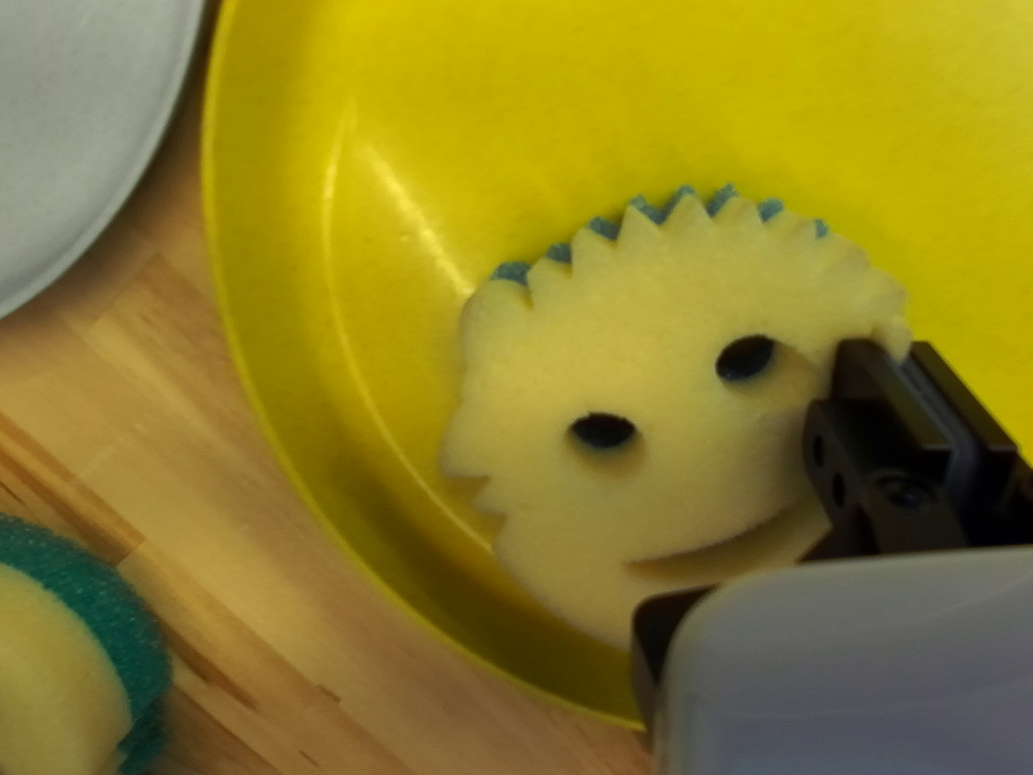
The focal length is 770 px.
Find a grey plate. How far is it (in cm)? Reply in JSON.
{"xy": [34, 82], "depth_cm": 18.2}
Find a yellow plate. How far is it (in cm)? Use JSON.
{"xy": [1014, 138], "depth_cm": 17.1}
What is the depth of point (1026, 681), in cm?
6.7
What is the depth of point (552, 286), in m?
0.152
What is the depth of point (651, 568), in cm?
17.7
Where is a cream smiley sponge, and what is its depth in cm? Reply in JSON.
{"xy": [651, 343], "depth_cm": 15.4}
